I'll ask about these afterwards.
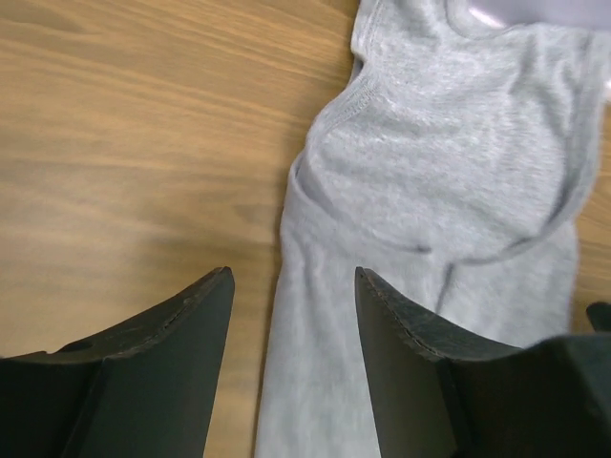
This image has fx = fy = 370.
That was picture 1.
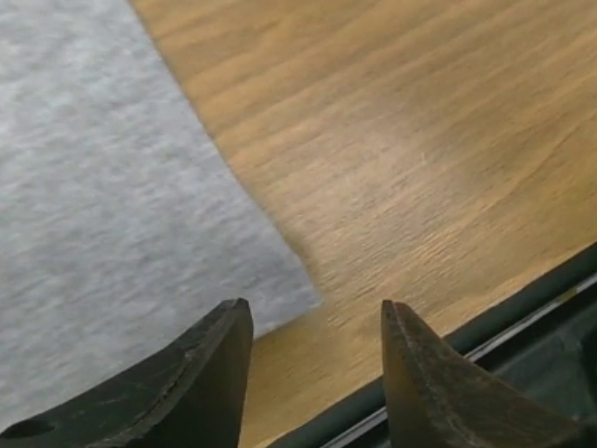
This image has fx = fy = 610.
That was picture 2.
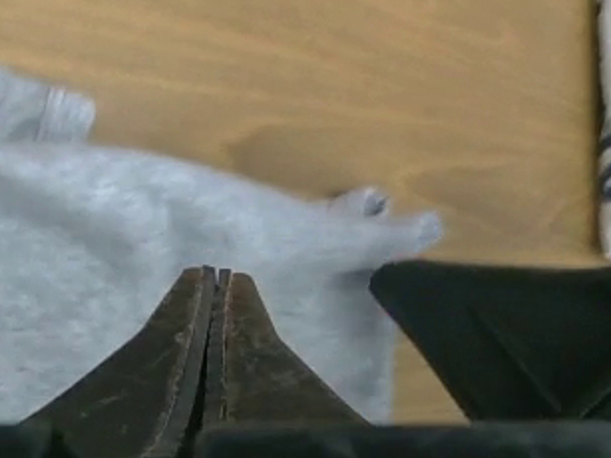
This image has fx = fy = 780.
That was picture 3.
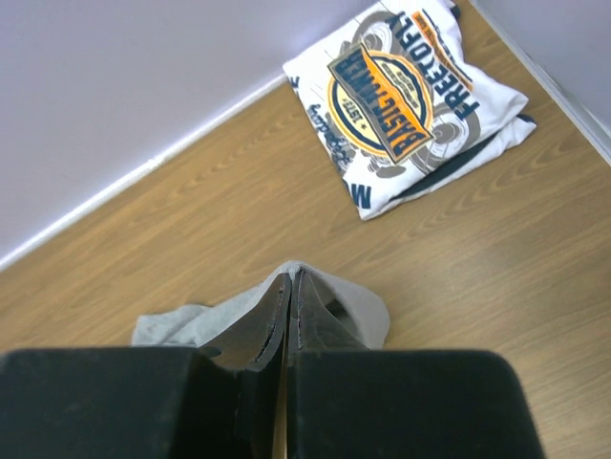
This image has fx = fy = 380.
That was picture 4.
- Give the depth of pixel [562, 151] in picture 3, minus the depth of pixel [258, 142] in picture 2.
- 30.9 centimetres
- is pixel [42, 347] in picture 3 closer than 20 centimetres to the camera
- nope
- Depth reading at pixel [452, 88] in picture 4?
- ~45.7 centimetres
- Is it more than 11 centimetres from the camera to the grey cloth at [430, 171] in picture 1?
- yep
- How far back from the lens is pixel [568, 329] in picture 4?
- ~38.4 centimetres
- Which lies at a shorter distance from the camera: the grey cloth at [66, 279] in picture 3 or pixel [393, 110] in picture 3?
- the grey cloth at [66, 279] in picture 3
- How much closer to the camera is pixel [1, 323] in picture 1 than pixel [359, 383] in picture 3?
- 16.6 centimetres
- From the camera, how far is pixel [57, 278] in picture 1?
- ~17.4 centimetres
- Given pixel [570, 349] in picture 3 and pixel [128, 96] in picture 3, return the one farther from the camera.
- pixel [128, 96] in picture 3
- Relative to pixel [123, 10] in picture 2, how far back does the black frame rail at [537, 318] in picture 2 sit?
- ~5.3 centimetres
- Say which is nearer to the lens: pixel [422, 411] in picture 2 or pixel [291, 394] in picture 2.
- pixel [422, 411] in picture 2
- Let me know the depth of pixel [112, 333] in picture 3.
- ~25.5 centimetres
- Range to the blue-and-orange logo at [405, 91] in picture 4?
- ~47.5 centimetres
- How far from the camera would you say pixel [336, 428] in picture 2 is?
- ~19.8 centimetres
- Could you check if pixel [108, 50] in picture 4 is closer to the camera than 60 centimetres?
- yep
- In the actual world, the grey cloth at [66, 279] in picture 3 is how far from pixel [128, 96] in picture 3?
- ~7.2 centimetres
